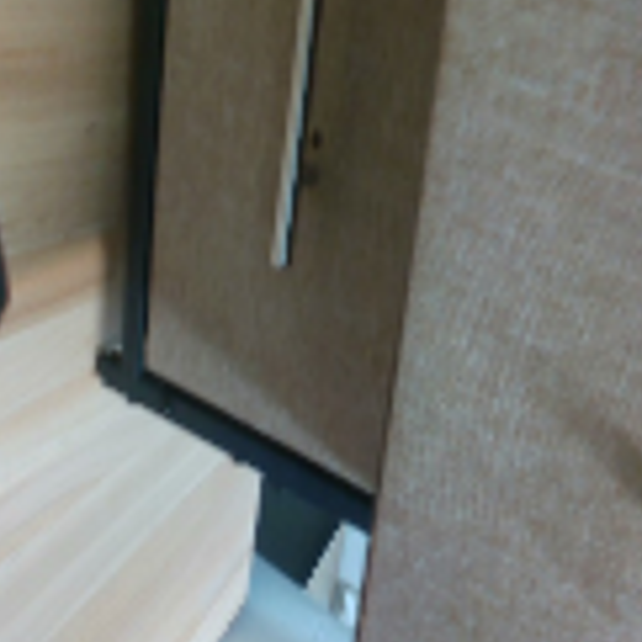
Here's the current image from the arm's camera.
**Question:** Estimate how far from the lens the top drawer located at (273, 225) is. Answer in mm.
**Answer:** 388

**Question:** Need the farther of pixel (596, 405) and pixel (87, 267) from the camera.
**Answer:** pixel (87, 267)

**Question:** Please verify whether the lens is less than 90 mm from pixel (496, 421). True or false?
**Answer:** False

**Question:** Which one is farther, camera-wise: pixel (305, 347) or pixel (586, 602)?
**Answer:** pixel (305, 347)

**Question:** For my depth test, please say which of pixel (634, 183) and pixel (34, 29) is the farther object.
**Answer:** pixel (34, 29)

